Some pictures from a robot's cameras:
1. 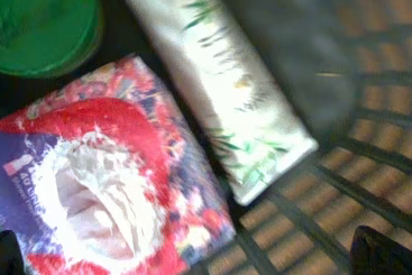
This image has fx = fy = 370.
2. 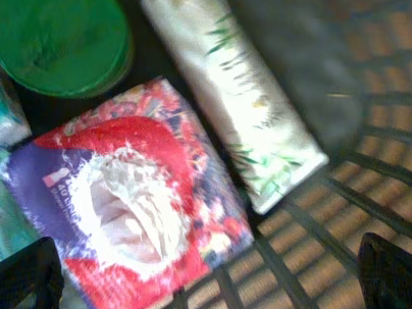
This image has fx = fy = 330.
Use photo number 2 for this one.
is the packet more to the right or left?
left
